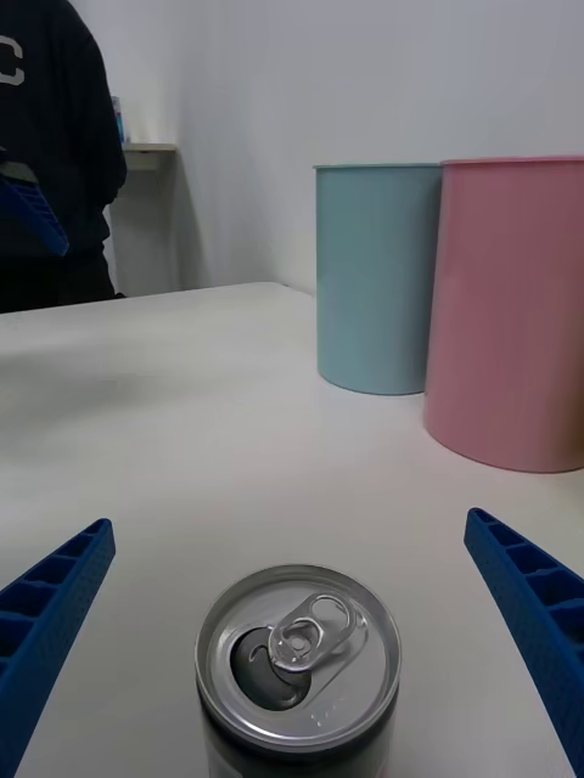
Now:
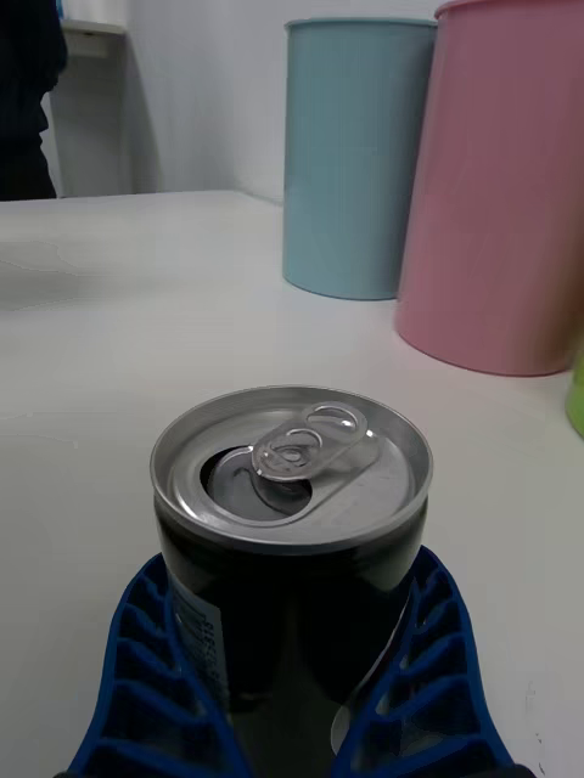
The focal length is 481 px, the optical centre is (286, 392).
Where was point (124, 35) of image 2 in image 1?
[175, 151]
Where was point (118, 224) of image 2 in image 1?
[169, 323]
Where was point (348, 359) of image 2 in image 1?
[379, 458]
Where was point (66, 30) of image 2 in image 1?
[126, 152]
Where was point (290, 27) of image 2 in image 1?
[317, 169]
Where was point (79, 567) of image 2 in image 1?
[143, 667]
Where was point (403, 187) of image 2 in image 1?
[424, 297]
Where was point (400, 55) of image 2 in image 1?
[414, 192]
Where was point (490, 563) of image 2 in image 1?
[513, 670]
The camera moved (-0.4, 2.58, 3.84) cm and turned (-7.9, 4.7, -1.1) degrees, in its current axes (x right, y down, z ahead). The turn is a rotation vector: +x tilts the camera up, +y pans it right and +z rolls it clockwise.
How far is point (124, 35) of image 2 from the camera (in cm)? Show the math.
In image 1: (175, 151)
Lens distortion: too large to triangulate
Estimated depth ≈ 127.2 cm
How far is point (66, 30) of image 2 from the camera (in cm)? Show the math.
In image 1: (126, 152)
Lens distortion: too large to triangulate
Estimated depth ≈ 125.2 cm
